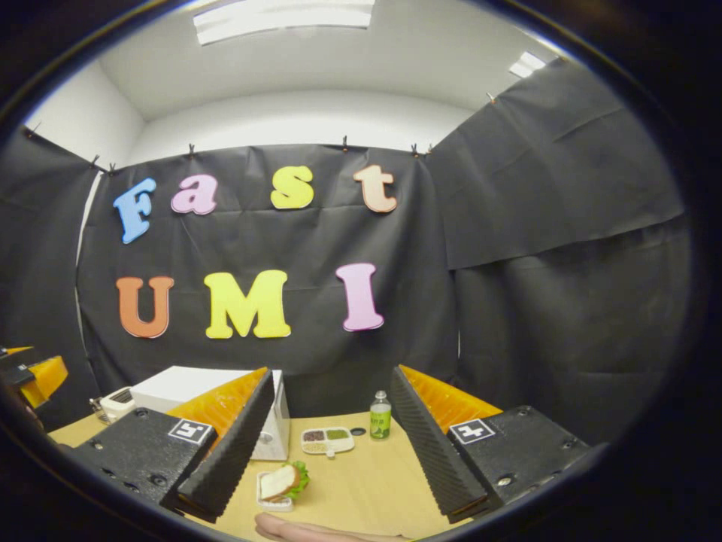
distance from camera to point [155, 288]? 72.4 cm from the camera.
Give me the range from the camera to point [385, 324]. Roughly 96.6 cm from the viewpoint.
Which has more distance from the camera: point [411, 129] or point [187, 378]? Point [411, 129], I'd say.
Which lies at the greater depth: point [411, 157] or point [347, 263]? Farther: point [411, 157]
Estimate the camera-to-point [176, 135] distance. Estimated at 100.3 cm.
